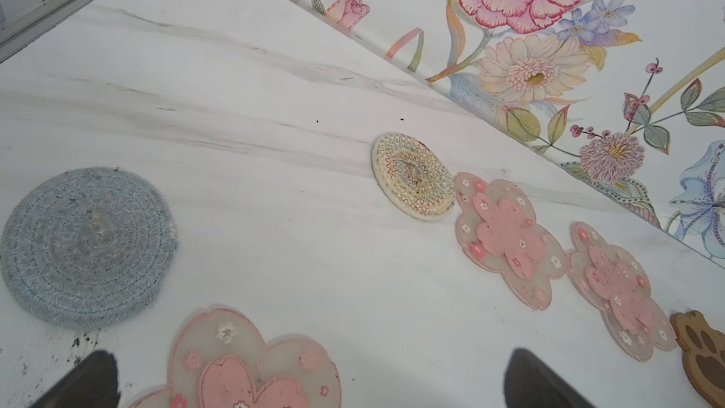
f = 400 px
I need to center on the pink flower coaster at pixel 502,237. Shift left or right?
right

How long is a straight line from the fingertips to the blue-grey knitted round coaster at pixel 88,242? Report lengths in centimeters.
23.5

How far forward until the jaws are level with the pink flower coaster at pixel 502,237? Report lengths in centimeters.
29.6

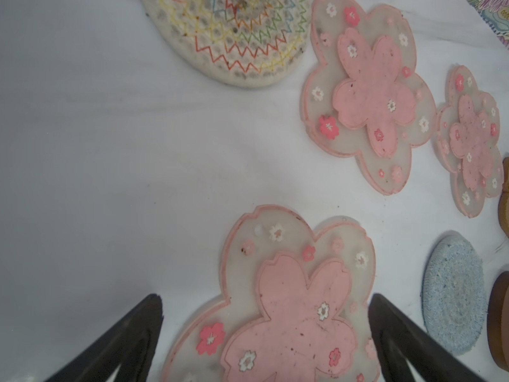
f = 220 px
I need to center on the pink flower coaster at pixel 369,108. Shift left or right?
right

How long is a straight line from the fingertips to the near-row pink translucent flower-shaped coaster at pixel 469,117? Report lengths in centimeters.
30.5

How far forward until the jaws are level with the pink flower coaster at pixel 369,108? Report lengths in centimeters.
12.0

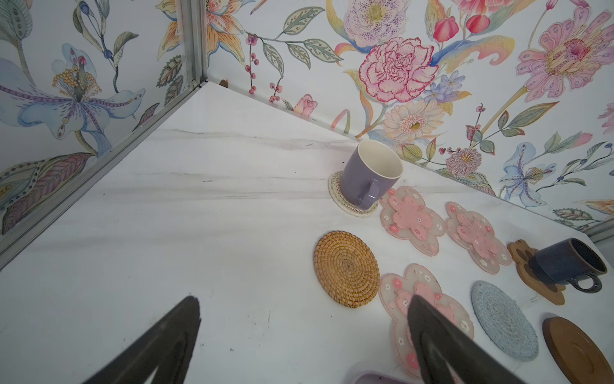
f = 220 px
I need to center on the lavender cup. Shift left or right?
right

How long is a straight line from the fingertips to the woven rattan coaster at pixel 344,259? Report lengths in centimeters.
25.2

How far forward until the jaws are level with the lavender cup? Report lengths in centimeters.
26.4

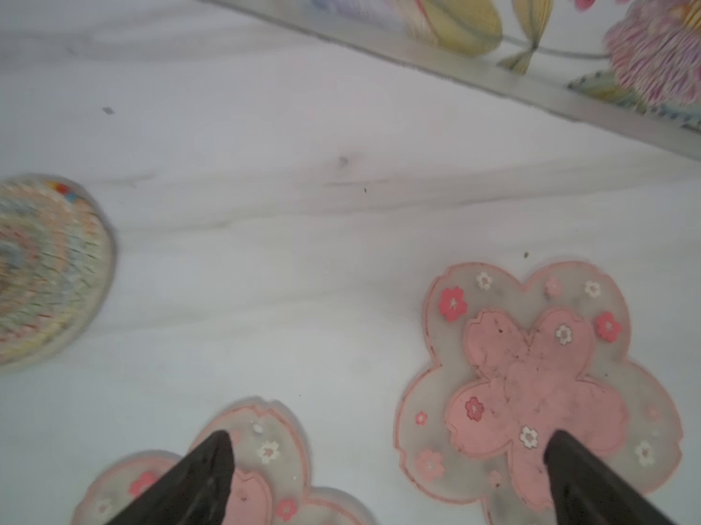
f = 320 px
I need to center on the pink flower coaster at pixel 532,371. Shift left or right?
right

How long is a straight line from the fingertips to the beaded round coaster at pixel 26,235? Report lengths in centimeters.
23.6

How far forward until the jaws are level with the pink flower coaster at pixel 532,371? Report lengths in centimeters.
7.2

